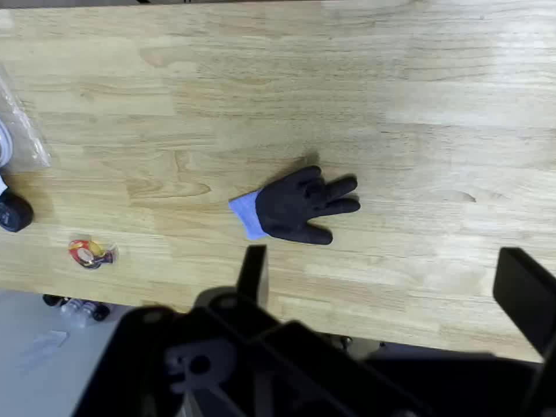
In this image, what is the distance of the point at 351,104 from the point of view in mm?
521

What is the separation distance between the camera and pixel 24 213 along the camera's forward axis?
756 millimetres

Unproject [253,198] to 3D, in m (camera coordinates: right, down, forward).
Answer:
(-0.035, -0.015, 0.624)

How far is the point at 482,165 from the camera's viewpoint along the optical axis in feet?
1.682

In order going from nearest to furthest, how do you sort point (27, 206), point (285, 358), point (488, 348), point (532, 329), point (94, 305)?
point (285, 358) < point (532, 329) < point (488, 348) < point (27, 206) < point (94, 305)

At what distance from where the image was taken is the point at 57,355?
161.9 centimetres

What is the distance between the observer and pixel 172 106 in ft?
1.943

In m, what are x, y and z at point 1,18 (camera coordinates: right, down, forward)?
(-0.372, -0.257, 0.600)

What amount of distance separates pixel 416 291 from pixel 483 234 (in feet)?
0.453

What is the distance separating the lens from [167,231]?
71.2 cm

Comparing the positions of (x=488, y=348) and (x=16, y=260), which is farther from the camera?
(x=16, y=260)

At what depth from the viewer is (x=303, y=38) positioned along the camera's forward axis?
50.0 cm

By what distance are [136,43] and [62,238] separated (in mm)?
406

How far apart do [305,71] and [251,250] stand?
413 mm

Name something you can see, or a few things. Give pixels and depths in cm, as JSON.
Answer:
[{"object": "small tape roll", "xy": [87, 253], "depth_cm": 77.5}, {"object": "plastic bag", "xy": [18, 127], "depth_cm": 68.6}, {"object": "blue cuff", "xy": [249, 214], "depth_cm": 63.9}, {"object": "table", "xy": [453, 145], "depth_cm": 51.1}]

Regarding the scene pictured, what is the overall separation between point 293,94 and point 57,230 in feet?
1.690

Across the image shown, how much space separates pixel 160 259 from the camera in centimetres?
74.9

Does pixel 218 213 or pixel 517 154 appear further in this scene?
pixel 218 213
